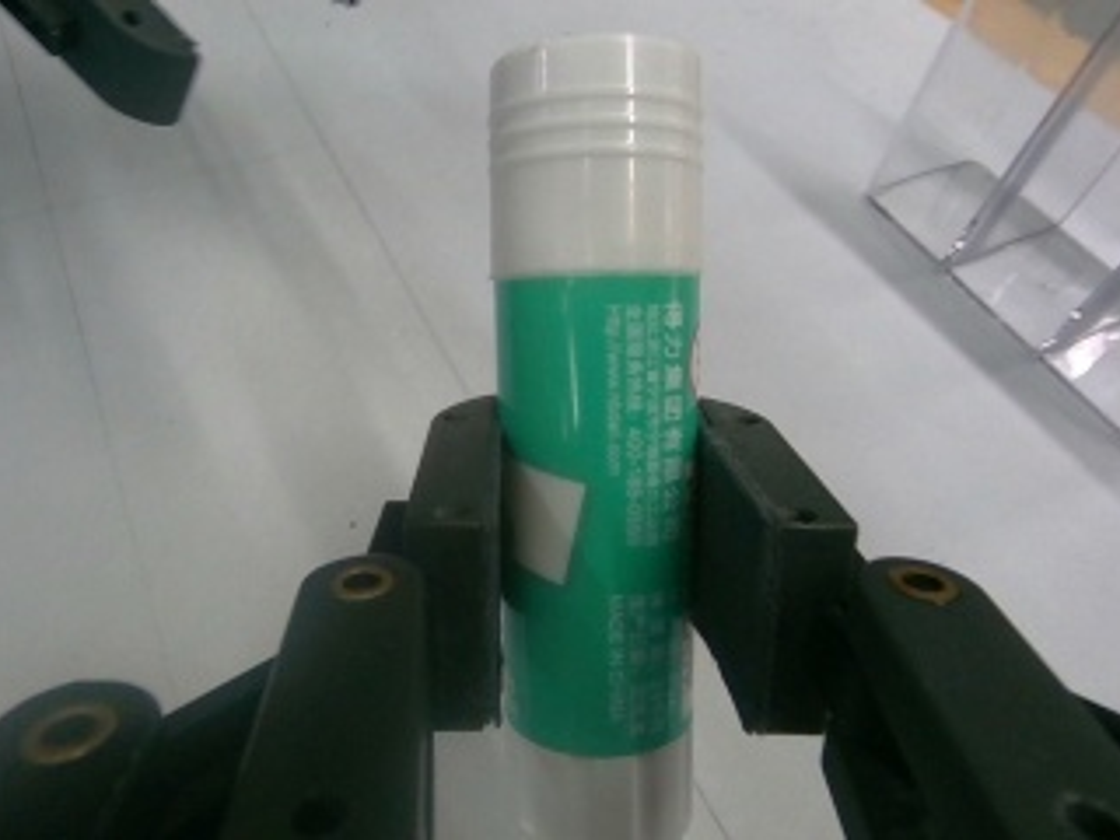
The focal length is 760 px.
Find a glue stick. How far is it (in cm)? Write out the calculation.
Position in the image: (596, 152)
Edges: (505, 437), (694, 437)
Size in pixels = 694 - 505 = 189 px
Physical size ≈ 2.3 cm
Depth = focal length × physical size / size in pixels = 760 × 2.3 / 189 = 9.2 cm
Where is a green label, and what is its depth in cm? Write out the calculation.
Position in the image: (596, 334)
Edges: (596, 278), (596, 754)
Size in pixels = 754 - 278 = 476 px
Physical size ≈ 5.8 cm
Depth = focal length × physical size / size in pixels = 760 × 5.8 / 476 = 9.3 cm
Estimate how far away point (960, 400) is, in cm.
22.5
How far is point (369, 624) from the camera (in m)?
0.07
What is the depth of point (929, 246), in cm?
25.9
